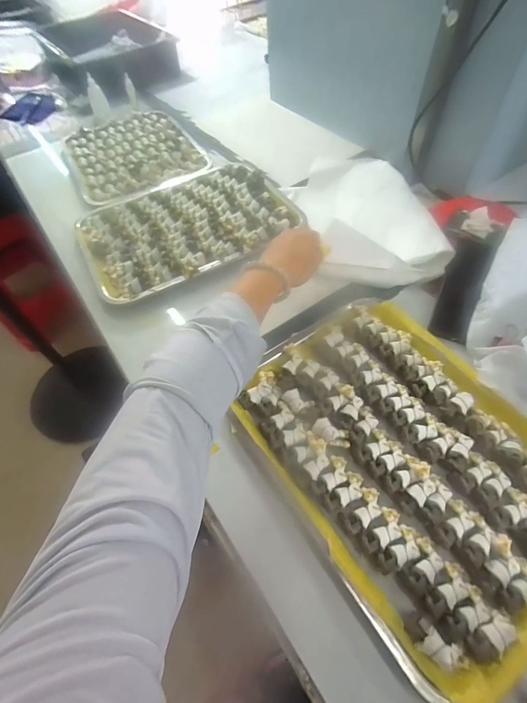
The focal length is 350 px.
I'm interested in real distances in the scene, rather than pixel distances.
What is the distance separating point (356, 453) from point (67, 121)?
47.17 inches

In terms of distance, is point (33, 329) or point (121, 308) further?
point (33, 329)

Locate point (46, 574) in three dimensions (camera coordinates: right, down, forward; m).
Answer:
(-0.105, 0.108, 0.170)

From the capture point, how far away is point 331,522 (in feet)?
1.09

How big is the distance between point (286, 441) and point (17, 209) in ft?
4.14

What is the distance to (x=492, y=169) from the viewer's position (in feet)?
2.00

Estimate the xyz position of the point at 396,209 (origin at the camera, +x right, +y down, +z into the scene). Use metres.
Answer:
(0.223, -0.238, 0.593)

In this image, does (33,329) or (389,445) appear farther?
(33,329)

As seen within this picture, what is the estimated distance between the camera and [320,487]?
348 millimetres

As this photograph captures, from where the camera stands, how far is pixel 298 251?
0.42 metres

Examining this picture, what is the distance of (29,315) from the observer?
128.9cm

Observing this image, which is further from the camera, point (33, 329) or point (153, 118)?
point (33, 329)

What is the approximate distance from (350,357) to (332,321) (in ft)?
0.20

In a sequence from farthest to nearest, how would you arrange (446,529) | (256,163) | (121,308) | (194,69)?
(194,69)
(256,163)
(121,308)
(446,529)

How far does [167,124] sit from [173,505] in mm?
901

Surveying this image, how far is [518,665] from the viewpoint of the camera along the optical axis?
264mm

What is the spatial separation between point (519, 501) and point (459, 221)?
42.1 centimetres

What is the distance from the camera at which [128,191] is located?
67.9cm

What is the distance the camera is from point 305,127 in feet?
2.69

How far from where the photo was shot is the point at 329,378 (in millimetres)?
415

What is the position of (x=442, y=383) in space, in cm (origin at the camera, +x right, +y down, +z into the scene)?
(20.3, 3.7, 40.0)

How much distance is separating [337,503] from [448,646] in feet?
0.42

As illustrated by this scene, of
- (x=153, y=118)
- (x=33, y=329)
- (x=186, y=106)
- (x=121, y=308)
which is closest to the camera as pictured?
(x=121, y=308)
